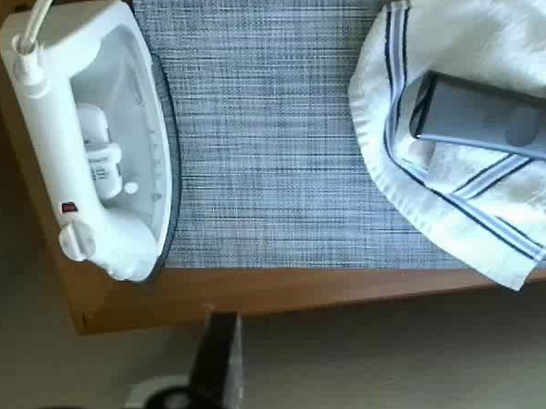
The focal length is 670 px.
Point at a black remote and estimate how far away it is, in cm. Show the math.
Location: (528, 126)
Opposite edges: (514, 155), (525, 93)
Span in the image = √((525 - 514)² + (155 - 93)²) = 63 px
True span ≈ 4.7 cm
Depth = focal length · true span / span in the image = 670 · 4.7 / 63 = 50.0 cm
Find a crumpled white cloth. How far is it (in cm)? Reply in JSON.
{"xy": [502, 24], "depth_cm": 50.3}
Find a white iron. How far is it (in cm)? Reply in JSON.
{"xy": [53, 138], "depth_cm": 45.8}
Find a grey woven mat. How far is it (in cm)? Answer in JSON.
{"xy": [265, 101], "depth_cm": 56.4}
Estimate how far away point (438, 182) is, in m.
0.565
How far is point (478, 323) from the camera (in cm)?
70.2
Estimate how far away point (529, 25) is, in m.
0.500
